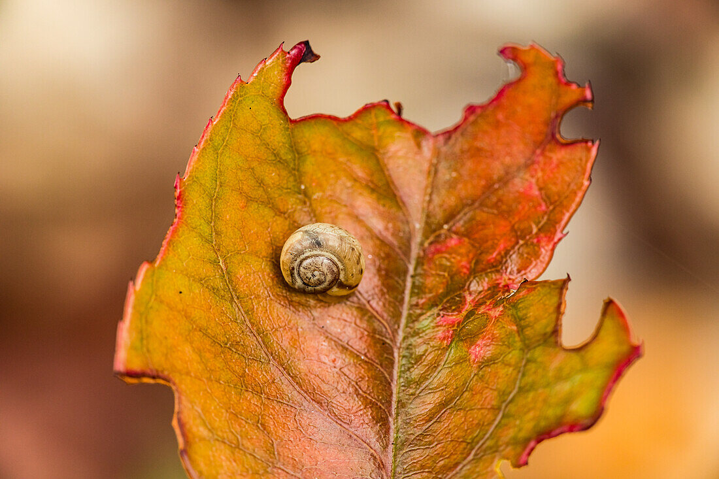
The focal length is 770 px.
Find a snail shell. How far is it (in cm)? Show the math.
Position in the image: (322, 259)
Edges: (280, 253), (364, 267)
Apparent size = √((364 − 280)² + (267 − 253)²) = 85 px
Real size ≈ 1.0 cm
Distance = focal length × real size / apparent size = 770 × 1.0 / 85 = 9.1 cm
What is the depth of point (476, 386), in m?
0.086
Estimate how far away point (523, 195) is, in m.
0.096
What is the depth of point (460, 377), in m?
0.087
